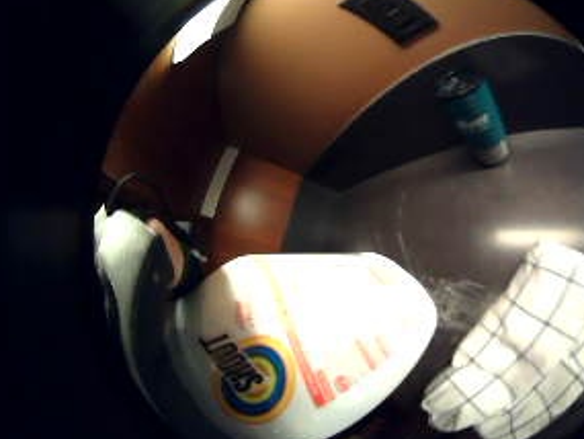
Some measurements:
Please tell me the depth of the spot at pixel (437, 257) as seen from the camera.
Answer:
8.7 inches
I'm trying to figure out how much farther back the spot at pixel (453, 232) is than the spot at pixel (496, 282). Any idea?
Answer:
4.2 inches
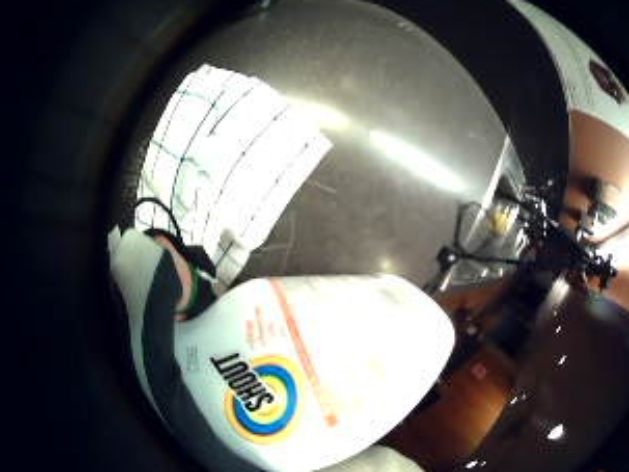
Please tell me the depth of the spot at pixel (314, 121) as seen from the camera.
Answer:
7.5 inches
